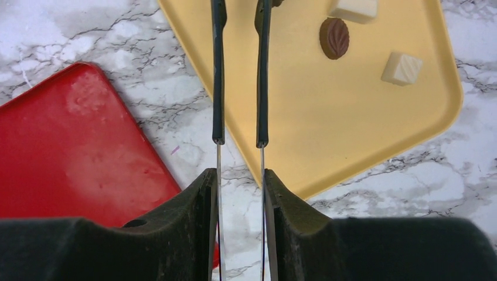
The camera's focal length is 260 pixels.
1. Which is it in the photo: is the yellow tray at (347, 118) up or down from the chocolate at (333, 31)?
down
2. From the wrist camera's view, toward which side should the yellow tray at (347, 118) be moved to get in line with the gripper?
left
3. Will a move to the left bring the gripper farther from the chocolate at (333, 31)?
yes
